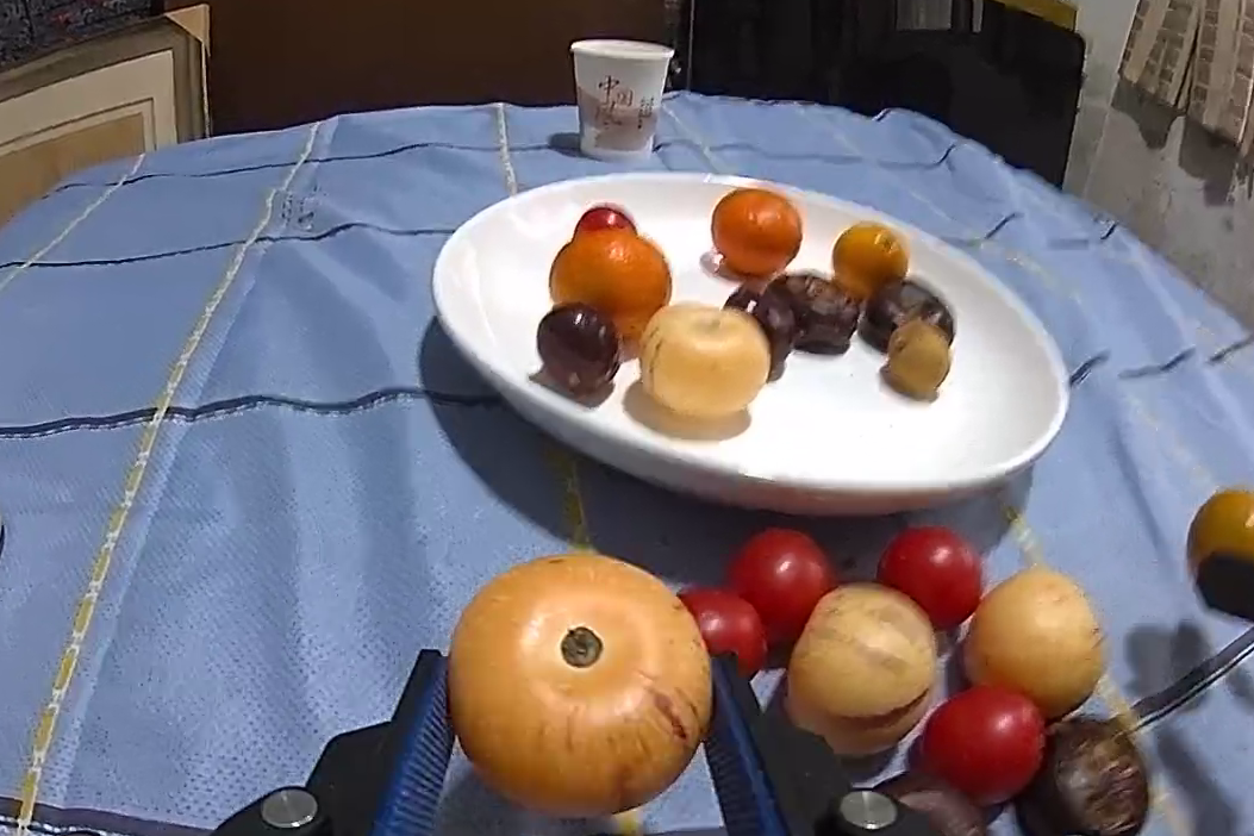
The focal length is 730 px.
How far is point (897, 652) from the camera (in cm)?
14.8
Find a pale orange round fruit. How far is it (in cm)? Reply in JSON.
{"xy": [581, 682], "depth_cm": 10.1}
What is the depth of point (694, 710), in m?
0.102
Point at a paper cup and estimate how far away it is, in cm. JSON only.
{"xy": [617, 99], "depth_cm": 45.8}
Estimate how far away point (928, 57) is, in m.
1.169
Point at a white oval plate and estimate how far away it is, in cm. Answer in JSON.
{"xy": [968, 444], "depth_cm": 24.6}
